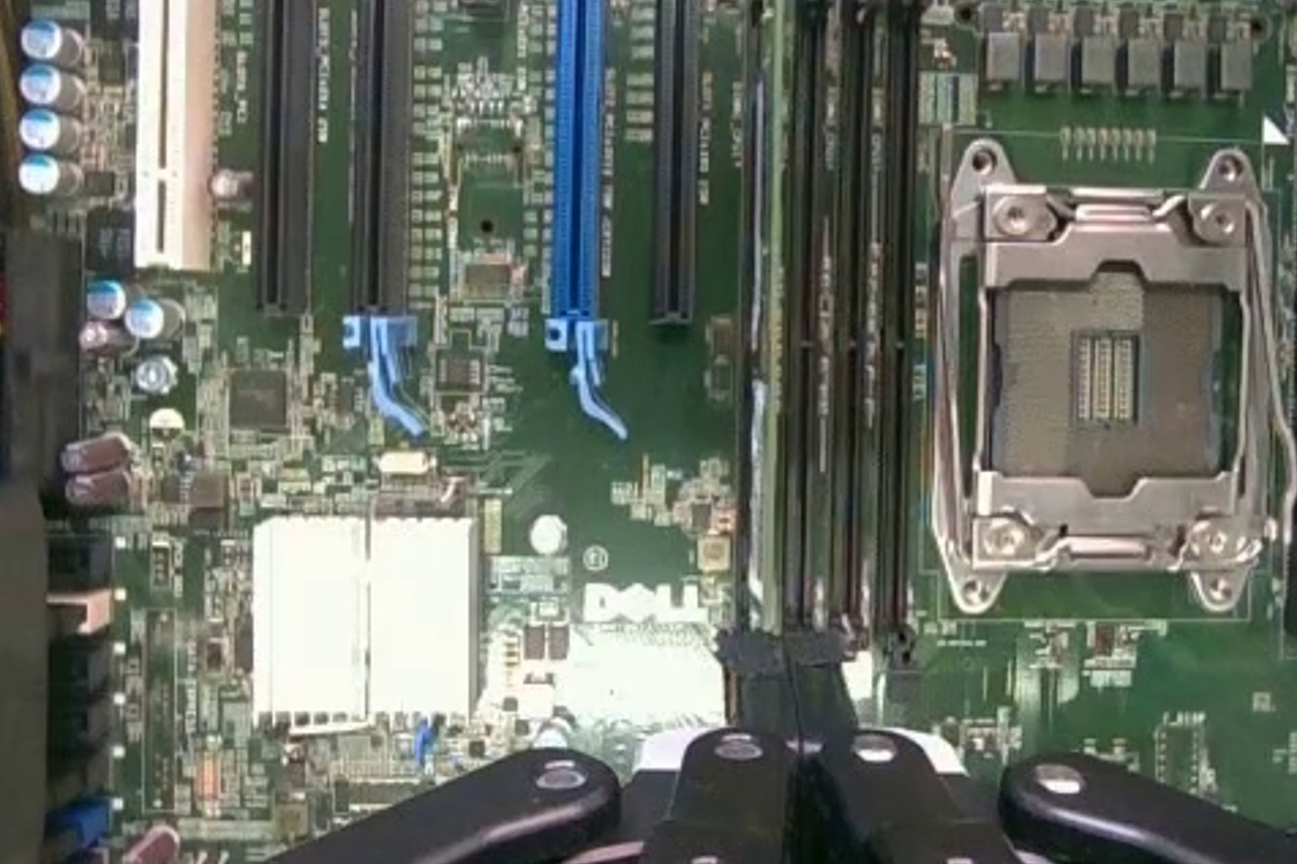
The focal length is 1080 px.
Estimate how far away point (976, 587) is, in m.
0.237
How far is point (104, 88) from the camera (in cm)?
22.4
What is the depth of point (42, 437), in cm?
21.0
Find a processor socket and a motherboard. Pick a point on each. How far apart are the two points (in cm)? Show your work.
Processor socket: at (1113, 429), depth: about 23.6 cm
Motherboard: at (846, 156), depth: about 23.3 cm
Gap in the image plane: about 8.4 cm
Depth gap = 23.6 - 23.3 = 0.3 cm
Straight-line distance = sqrt(gap in the image plane^2 + depth gap^2) = sqrt(8.4^2 + 0.3^2) = 8.4 cm
